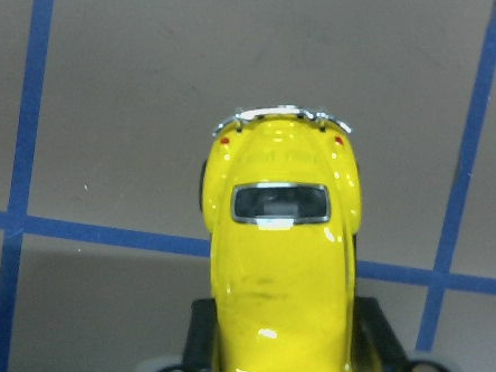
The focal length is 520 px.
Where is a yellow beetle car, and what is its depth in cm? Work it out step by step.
Pixel: (282, 198)
Edges: (211, 258), (354, 258)
Span in the image = 354 - 211 = 143 px
Physical span ≈ 4.0 cm
Depth = focal length * physical span / span in the image = 520 * 4.0 / 143 = 14.5 cm
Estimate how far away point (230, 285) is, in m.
0.139
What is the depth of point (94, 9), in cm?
26.4
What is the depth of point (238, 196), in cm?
14.0
